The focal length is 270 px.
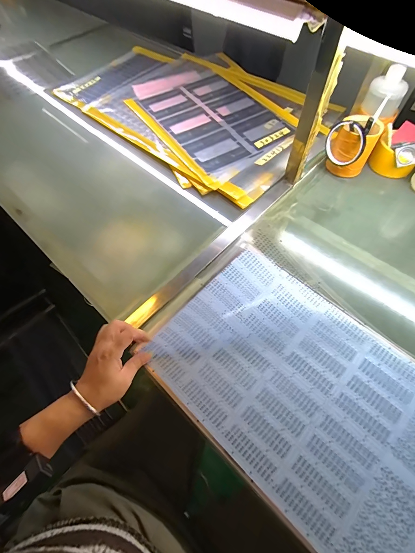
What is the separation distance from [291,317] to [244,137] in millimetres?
492

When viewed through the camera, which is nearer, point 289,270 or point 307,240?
point 289,270

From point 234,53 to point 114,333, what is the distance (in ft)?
4.935

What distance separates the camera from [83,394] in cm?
36.3

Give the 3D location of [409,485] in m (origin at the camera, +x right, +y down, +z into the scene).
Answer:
(0.261, 0.270, 0.345)

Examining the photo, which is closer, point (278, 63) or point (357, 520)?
point (357, 520)

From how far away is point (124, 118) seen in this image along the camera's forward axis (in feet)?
2.471

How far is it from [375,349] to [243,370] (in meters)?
0.214

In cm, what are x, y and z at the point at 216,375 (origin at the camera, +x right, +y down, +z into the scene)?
(1.4, 15.6, 41.9)

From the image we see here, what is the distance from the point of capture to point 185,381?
0.417m

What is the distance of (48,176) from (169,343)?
0.531 metres

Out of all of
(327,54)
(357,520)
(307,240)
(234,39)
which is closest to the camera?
(357,520)

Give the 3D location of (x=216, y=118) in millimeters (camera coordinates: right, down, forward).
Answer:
(25, -432, 728)

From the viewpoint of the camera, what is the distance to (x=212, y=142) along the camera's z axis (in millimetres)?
681

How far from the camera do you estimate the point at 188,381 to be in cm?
41.7

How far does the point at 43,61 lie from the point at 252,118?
2.813 feet

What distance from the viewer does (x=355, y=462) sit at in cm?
35.9

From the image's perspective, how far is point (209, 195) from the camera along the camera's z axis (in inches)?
23.87

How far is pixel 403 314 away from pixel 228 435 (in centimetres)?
35.6

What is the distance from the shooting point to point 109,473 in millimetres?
459

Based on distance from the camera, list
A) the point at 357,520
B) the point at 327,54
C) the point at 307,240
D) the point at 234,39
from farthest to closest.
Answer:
the point at 234,39, the point at 307,240, the point at 327,54, the point at 357,520

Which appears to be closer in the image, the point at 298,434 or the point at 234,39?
the point at 298,434

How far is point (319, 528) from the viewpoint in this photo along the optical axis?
1.083 feet
